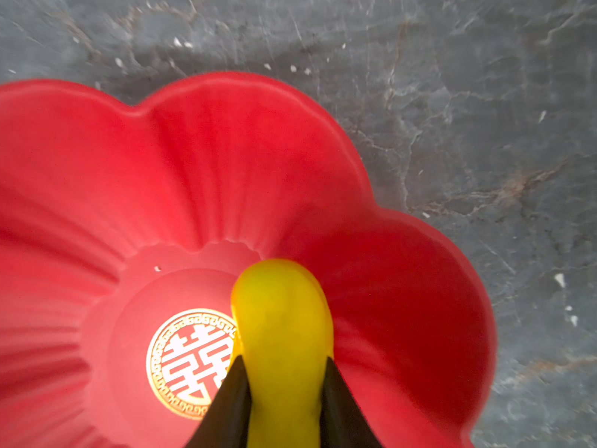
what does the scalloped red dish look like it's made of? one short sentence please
it looks like it's made of smooth plastic.
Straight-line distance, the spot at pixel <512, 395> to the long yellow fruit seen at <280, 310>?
~0.163 m
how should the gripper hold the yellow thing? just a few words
gently, from both sides
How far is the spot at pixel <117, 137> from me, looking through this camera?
I'd estimate 0.092 m.
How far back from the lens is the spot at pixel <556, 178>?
The camera is 0.144 m from the spot at pixel <556, 178>.
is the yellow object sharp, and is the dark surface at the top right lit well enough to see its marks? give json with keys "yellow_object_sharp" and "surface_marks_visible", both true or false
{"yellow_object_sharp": false, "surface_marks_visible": true}
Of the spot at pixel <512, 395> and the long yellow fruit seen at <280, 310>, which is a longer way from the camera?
The farther one is the spot at pixel <512, 395>.
